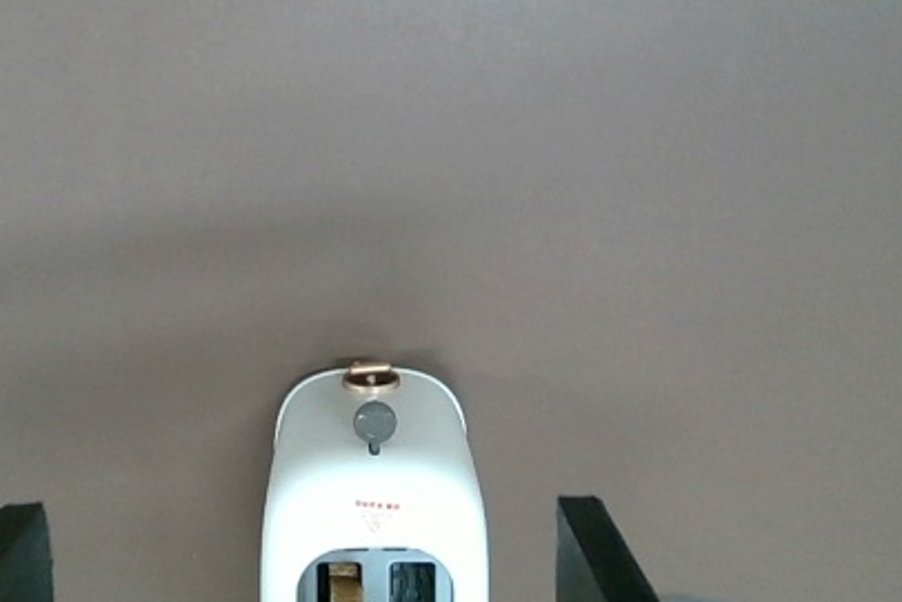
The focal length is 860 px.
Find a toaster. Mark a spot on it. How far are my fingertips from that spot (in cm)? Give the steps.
Where the fingertips would meet: pixel (304, 514), depth ≈ 16.4 cm
Toaster: pixel (374, 556), depth ≈ 48.7 cm
Forward = object depth - fingertip depth = 48.7 - 16.4 = 32.3 cm
Right of the fingertips ≈ 1.8 cm
Down from the fingertips ≈ 14.2 cm
Straight-line distance = √(forward² + right² + down²) = √(32.3² + 1.8² + 14.2²) = 35.3 cm
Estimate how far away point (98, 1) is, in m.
0.591
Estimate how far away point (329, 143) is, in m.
0.605
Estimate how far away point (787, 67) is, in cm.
59.2
